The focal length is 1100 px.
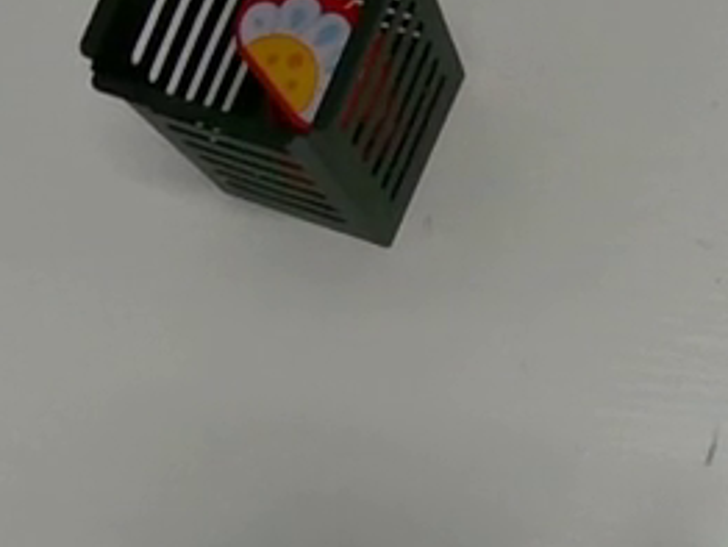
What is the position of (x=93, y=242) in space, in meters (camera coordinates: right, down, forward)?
(-0.108, -0.011, 0.454)

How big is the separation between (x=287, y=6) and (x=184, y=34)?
3.6 centimetres

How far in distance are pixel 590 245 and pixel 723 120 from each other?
6.6 cm

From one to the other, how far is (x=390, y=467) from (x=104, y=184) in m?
0.168

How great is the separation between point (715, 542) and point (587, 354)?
0.080 meters

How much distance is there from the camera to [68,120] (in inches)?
18.61

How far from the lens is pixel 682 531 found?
363 mm

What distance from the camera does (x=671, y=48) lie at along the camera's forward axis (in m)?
0.414

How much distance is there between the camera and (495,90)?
42.7 cm

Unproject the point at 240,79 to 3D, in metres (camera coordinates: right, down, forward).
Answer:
(-0.045, -0.071, 0.427)

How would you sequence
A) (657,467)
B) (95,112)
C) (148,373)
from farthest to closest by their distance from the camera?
(95,112) > (148,373) > (657,467)

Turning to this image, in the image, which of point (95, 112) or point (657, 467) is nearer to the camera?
point (657, 467)

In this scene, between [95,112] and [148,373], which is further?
[95,112]

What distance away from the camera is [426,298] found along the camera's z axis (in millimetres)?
411

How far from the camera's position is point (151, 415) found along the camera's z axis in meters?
0.427

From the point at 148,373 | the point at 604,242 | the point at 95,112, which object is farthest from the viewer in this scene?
the point at 95,112

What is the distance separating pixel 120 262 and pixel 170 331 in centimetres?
3.7

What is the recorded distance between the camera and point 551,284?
1.313 feet

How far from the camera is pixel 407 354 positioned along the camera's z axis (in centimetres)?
40.7

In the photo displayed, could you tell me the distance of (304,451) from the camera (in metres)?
0.407

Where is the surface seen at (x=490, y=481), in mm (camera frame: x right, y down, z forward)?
(45, 75, 386)

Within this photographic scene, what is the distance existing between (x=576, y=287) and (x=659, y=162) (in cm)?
5.5
